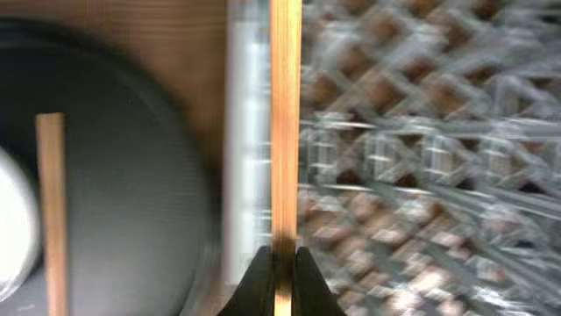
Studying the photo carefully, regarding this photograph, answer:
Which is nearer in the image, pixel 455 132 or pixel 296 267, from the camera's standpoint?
pixel 296 267

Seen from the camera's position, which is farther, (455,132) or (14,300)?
(14,300)

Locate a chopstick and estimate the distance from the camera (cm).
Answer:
(287, 132), 8.3 cm

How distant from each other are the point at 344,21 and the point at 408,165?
139 mm

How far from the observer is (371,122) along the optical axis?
0.253 meters

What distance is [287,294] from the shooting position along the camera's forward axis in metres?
0.092

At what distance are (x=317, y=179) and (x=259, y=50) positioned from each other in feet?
0.426

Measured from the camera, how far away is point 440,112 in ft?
0.813

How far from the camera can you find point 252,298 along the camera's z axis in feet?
0.203

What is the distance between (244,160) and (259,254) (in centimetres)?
18.7

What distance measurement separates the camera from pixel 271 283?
76 millimetres

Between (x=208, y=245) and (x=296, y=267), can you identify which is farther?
(x=208, y=245)

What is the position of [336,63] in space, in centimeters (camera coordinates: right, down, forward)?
(5.2, -8.3, 25.2)

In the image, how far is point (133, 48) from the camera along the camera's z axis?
0.881 ft

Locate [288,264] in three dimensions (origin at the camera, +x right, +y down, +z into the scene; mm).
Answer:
(4, 35, 91)

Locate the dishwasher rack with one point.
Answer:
(421, 176)

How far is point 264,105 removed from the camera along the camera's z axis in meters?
0.262

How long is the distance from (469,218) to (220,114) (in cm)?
24.7

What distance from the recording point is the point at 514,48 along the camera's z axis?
23.9cm
